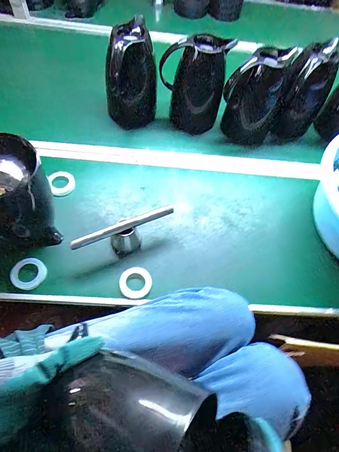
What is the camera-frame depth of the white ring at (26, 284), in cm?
51.3
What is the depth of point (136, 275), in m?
0.522
